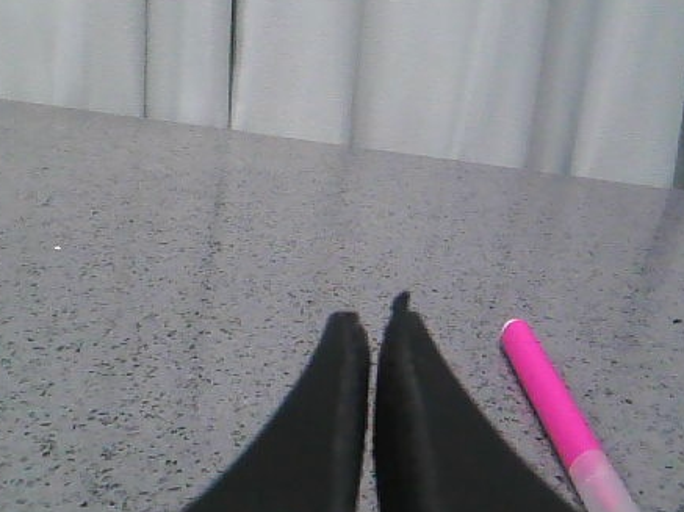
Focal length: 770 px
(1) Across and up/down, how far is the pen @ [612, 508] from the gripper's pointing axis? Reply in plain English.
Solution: It's 8.0 cm right and 13.1 cm down in the gripper's frame.
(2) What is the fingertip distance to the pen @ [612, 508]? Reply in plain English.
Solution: My estimate: 18.5 cm.
